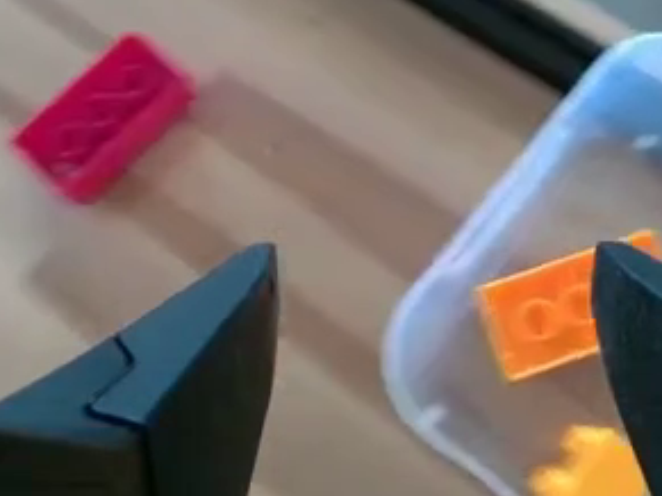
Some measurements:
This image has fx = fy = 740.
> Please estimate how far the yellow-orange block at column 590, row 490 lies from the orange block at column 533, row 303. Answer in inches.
2.3
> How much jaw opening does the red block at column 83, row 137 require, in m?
0.036
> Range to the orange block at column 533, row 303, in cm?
24.7
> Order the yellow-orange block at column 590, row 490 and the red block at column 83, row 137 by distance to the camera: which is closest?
yellow-orange block
